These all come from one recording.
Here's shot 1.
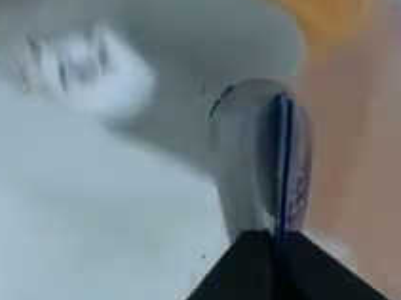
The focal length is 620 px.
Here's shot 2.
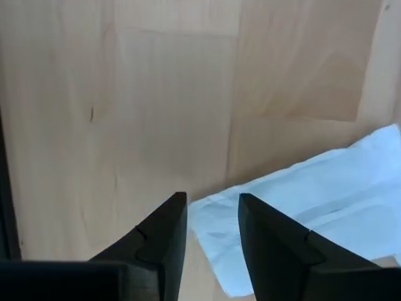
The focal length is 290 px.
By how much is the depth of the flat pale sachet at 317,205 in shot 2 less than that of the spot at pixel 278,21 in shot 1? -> 25.4 centimetres.
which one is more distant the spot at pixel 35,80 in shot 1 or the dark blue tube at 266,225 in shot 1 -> The spot at pixel 35,80 in shot 1.
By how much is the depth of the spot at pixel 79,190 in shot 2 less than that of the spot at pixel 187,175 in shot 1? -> 15.8 centimetres.
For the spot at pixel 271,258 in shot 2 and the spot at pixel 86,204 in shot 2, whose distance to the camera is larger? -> The spot at pixel 86,204 in shot 2.
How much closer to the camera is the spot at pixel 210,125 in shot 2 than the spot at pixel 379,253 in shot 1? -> 29.6 centimetres.
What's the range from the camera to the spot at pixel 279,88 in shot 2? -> Approximately 11.1 centimetres.
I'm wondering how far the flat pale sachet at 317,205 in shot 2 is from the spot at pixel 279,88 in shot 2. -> Approximately 4.9 centimetres.
